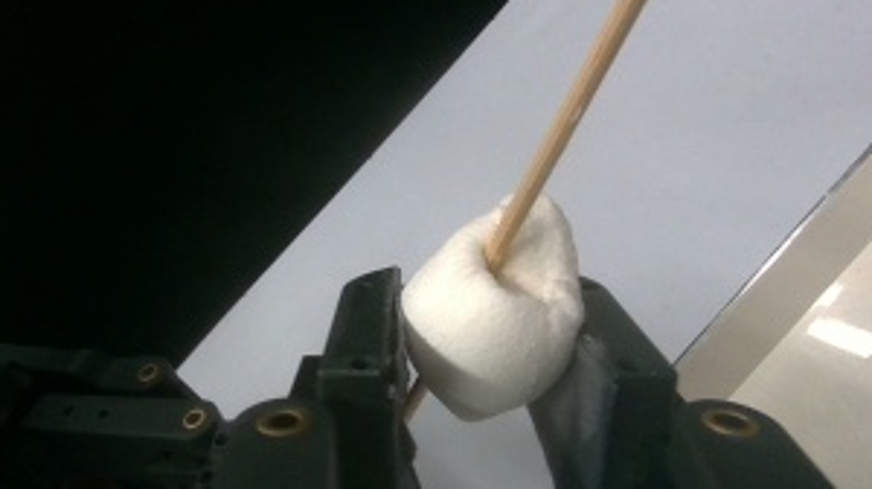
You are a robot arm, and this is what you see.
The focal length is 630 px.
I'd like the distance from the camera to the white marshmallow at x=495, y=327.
I'd estimate 3 inches.
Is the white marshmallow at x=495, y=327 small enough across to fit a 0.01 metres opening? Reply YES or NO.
NO
